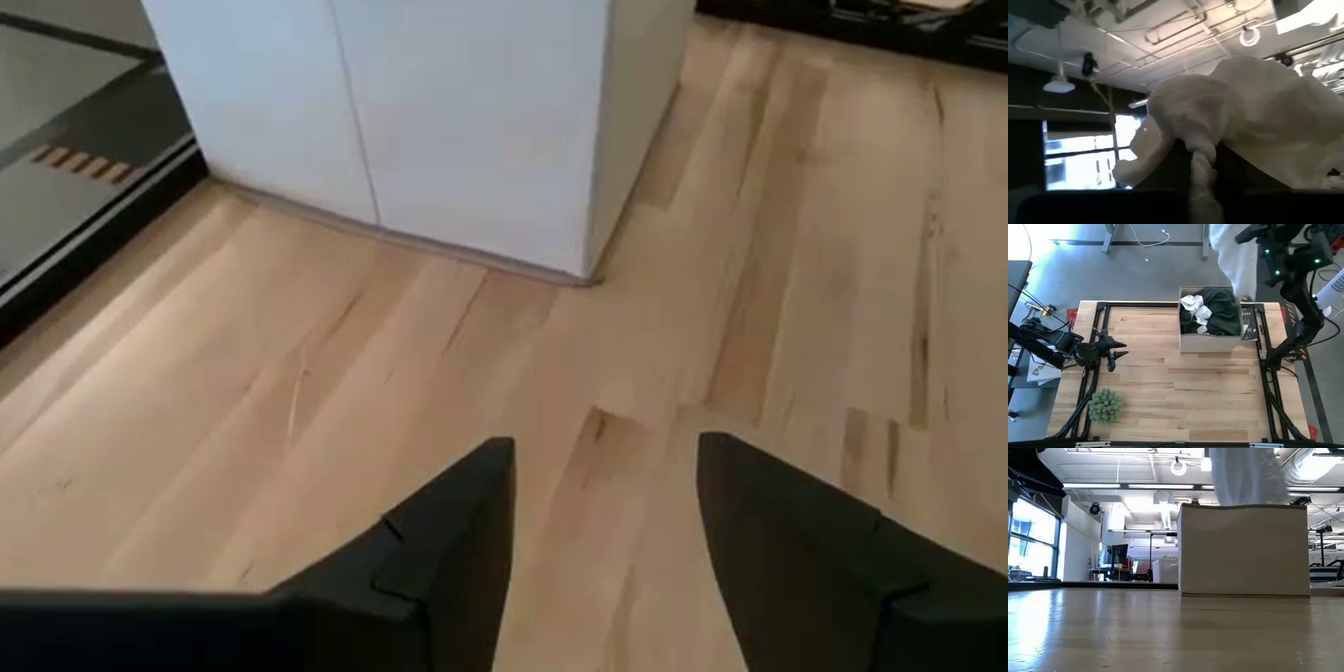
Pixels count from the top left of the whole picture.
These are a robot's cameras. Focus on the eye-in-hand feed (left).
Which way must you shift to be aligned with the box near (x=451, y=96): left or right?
Going by the photo, left.
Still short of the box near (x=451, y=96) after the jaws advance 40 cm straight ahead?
no
